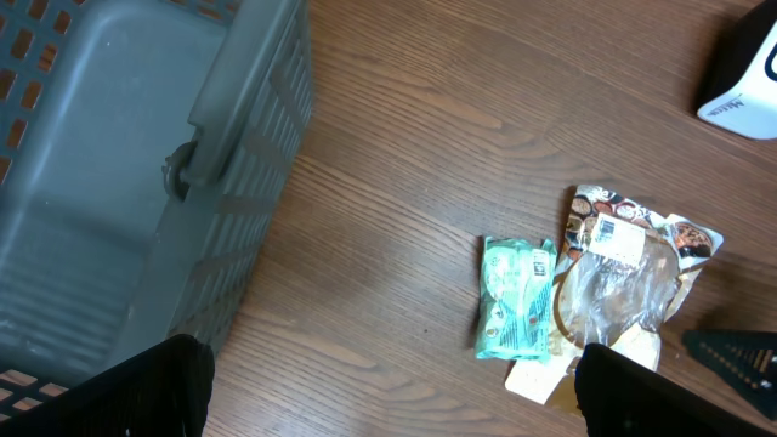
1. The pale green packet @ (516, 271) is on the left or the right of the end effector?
Right, as far as I can tell.
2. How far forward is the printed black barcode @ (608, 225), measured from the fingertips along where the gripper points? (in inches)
Around 11.4 inches forward.
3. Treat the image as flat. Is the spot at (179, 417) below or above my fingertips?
The spot at (179, 417) appears below the fingertips in the image.
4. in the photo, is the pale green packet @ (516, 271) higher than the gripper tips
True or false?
True.
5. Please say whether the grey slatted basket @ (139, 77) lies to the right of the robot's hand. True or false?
False
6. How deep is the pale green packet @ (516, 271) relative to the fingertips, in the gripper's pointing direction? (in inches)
I'd say 10.1 inches.
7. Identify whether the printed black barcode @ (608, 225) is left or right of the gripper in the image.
The printed black barcode @ (608, 225)? right.
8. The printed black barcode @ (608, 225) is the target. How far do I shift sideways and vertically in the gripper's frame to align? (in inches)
You'd move 8.8 inches right and 4.3 inches down.
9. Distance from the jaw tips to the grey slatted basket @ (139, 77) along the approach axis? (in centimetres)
34.3 centimetres in the pointing direction.
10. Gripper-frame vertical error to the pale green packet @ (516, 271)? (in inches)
The gripper should go 5.7 inches down.
